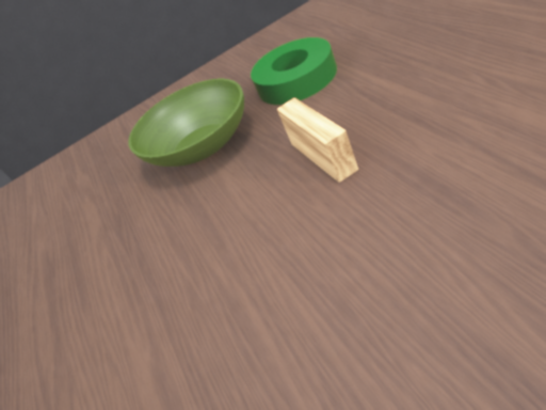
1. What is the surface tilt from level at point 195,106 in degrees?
48°
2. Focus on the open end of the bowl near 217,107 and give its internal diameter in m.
0.092 m
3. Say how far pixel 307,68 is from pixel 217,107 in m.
0.081 m
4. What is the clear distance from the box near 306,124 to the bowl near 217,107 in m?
0.036 m
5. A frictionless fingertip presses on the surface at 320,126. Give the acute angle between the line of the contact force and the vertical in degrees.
0°
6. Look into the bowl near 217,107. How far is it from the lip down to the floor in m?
0.027 m
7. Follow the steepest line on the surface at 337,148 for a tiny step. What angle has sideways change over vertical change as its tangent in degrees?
0°
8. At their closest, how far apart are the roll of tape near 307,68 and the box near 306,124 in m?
0.049 m
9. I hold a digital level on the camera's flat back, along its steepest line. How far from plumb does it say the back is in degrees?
39°
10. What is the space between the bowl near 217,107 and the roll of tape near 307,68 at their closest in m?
0.017 m
